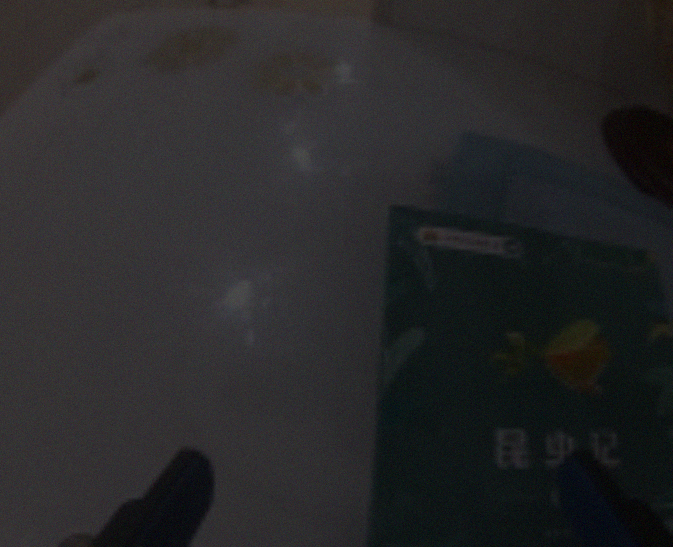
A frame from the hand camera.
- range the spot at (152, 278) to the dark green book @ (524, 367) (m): 0.185
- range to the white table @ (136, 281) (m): 0.213
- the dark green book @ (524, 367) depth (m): 0.180
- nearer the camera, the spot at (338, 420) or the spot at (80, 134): spot at (338, 420)
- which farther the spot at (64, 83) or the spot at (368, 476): spot at (64, 83)
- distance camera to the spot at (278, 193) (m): 0.246
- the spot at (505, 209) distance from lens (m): 0.236
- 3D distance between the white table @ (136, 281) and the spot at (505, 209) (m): 0.203
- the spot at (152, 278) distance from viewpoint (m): 0.214
